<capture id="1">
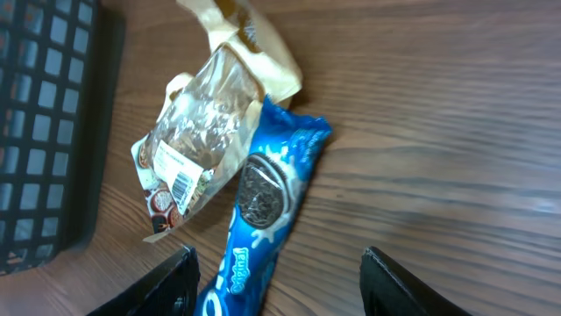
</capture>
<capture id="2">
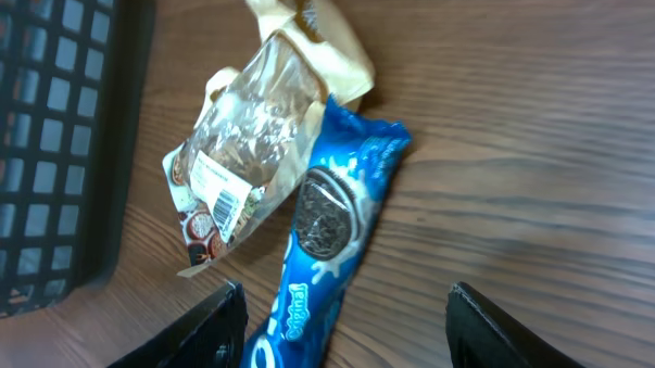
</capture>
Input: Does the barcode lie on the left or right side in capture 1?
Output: left
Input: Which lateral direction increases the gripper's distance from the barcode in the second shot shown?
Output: right
